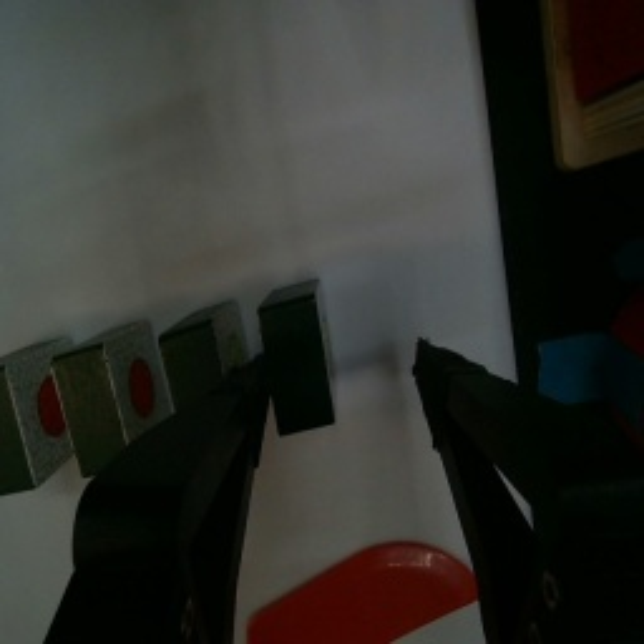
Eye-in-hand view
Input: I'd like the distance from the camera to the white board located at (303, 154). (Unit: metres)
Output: 0.168 m
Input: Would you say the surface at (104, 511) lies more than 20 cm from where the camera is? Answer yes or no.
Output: No
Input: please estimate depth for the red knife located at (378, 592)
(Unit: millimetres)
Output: 191 mm
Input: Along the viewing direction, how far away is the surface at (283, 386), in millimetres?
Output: 139 mm
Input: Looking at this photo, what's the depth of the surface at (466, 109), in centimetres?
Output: 16.6 cm
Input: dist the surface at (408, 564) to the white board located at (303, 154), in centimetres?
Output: 15.1 cm
